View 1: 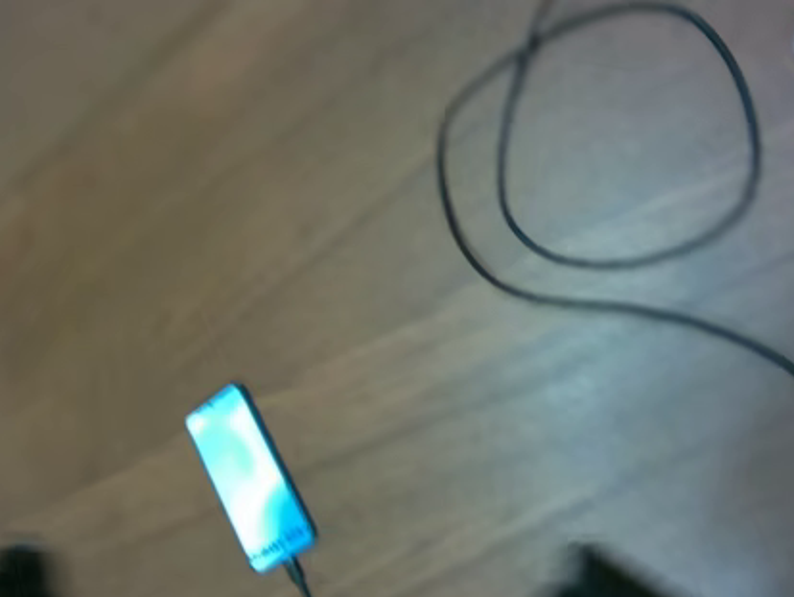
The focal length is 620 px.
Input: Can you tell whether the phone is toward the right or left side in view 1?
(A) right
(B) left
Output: B
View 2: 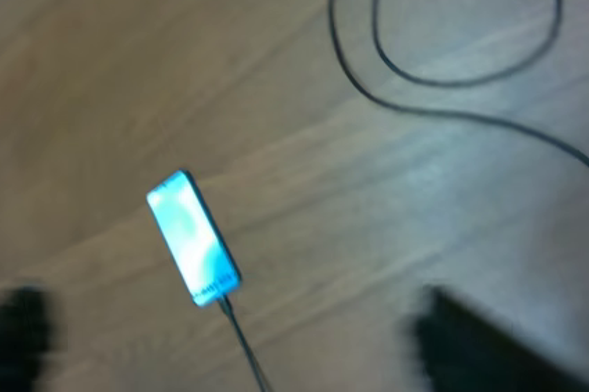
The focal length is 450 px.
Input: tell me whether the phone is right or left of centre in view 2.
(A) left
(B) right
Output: A
